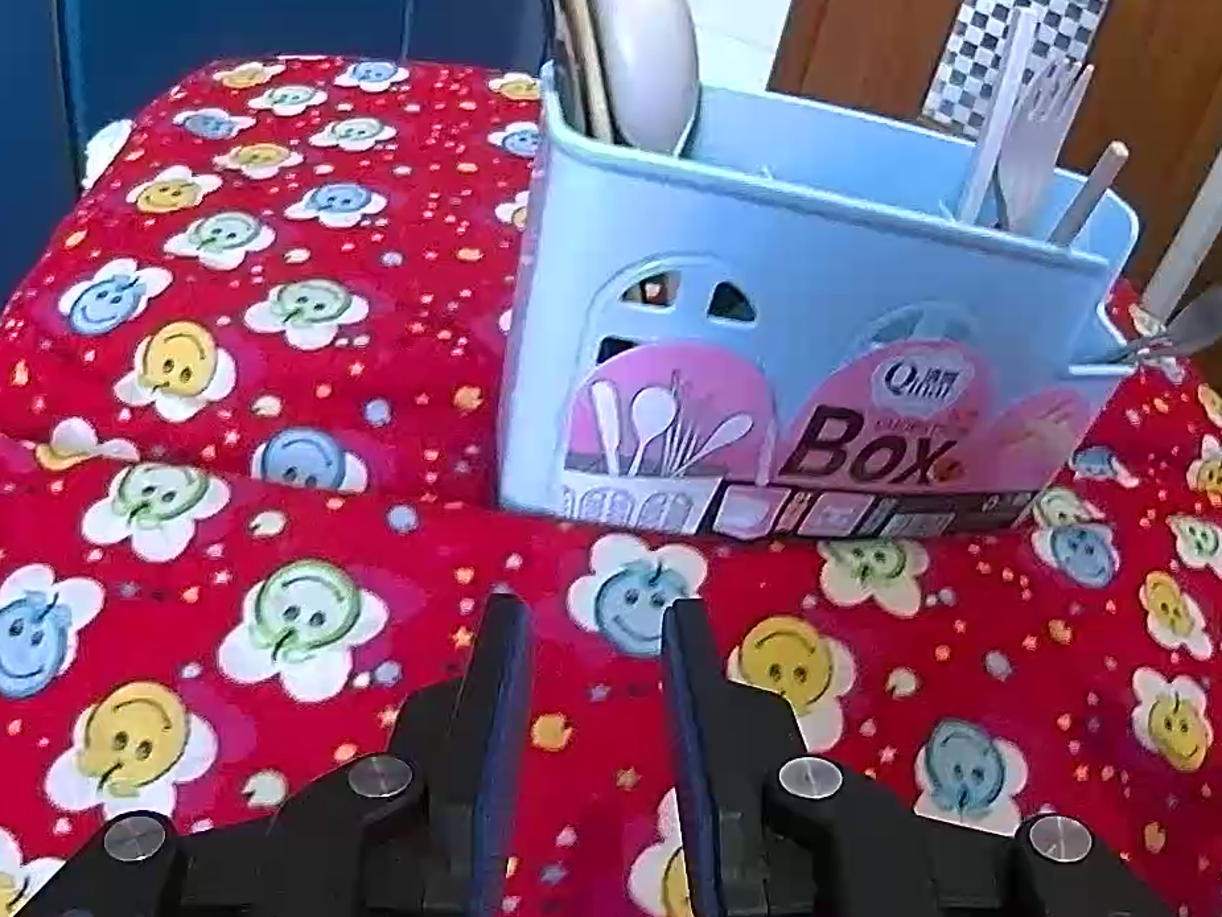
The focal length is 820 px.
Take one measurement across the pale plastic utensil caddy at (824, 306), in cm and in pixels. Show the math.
Actual size ≈ 12.4 cm
Edges: (798, 534), (847, 111)
Size in the image = √((847 - 798)² + (534 - 111)²) = 426 px
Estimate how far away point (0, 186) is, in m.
0.506
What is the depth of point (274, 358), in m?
0.250
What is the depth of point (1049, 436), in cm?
22.8
